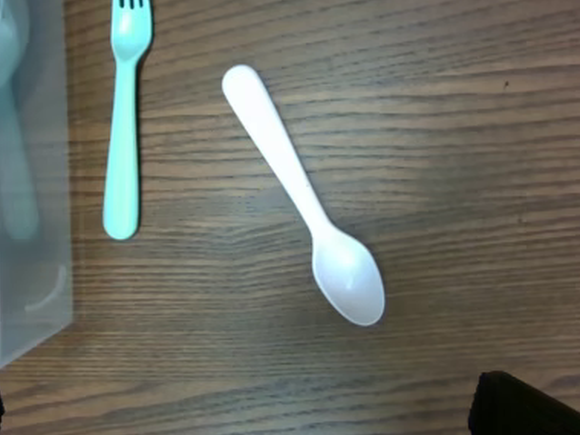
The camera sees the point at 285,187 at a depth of 11 in.
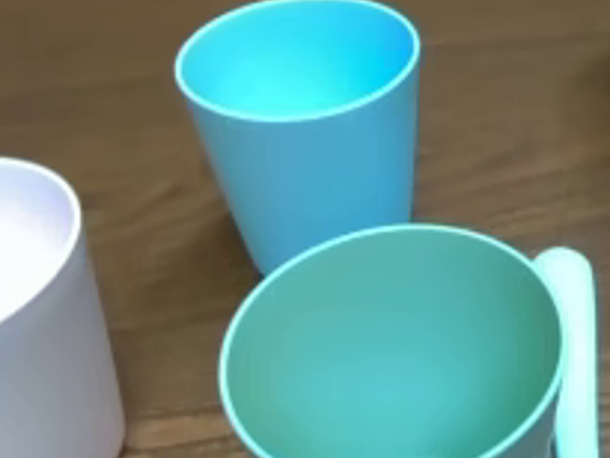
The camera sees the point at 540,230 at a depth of 14 in.
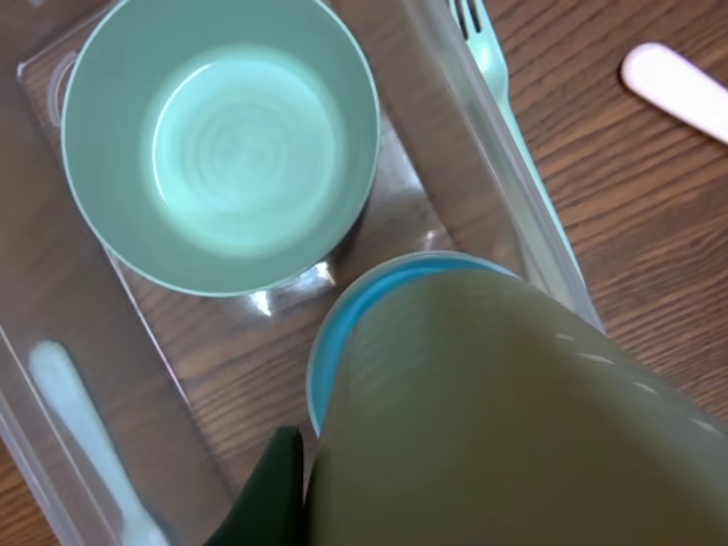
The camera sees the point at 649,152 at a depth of 9 in.
